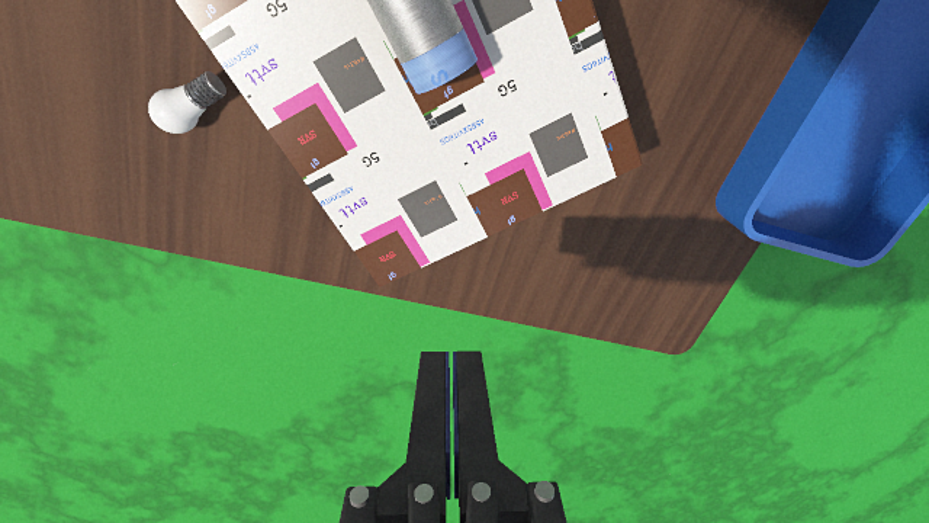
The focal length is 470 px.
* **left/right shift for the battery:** left: 7 millimeters
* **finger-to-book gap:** 99 millimeters
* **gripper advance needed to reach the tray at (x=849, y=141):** 117 millimeters
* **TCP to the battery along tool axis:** 58 millimeters
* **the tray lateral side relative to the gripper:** right
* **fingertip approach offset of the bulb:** 96 millimeters
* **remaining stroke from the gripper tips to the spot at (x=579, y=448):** 111 millimeters
